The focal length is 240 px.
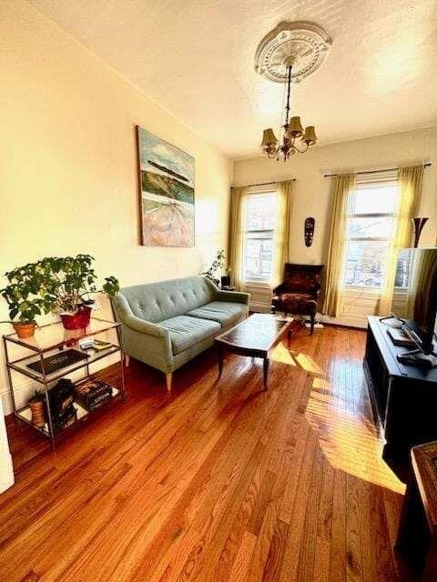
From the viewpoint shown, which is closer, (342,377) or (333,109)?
(342,377)

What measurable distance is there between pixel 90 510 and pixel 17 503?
387mm

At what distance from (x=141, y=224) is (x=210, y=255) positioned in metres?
1.72

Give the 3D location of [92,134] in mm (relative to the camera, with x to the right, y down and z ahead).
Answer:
(-1192, -1484, 2311)

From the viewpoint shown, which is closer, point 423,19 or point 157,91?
point 423,19

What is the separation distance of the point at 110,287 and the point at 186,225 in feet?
6.13

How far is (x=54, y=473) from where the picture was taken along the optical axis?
1.41m

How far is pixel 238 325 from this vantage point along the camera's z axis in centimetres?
281

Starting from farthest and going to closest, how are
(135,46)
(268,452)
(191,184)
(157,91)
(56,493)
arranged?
(191,184) → (157,91) → (135,46) → (268,452) → (56,493)

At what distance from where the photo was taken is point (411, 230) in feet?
11.7

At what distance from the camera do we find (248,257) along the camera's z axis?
193 inches

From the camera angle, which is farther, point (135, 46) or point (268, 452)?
point (135, 46)

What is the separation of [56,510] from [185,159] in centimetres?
370

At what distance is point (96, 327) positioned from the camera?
6.54 ft

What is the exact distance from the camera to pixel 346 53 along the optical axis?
6.89 feet

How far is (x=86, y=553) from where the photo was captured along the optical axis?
104 cm

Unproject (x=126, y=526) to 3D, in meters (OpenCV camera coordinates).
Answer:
(-0.43, 1.10, 1.14)

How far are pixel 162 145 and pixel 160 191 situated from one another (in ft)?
1.82

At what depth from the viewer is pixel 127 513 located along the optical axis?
1.20m

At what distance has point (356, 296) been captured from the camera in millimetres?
4031

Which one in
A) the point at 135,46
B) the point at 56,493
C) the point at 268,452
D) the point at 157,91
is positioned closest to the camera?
the point at 56,493

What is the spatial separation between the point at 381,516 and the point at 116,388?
1937 millimetres

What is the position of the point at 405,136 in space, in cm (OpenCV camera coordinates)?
(270, -223, 353)
